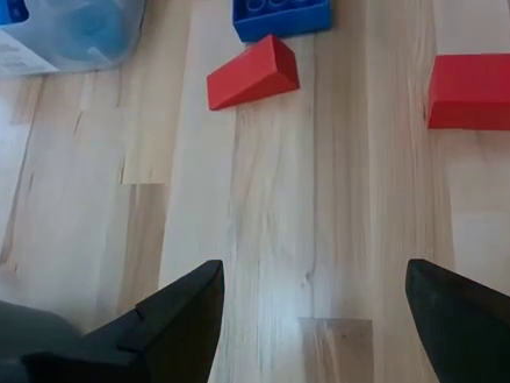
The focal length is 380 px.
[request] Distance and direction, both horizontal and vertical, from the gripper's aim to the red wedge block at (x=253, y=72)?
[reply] 2.7 centimetres left, then 5.8 centimetres up
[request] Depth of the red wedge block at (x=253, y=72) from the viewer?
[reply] 24.2 centimetres
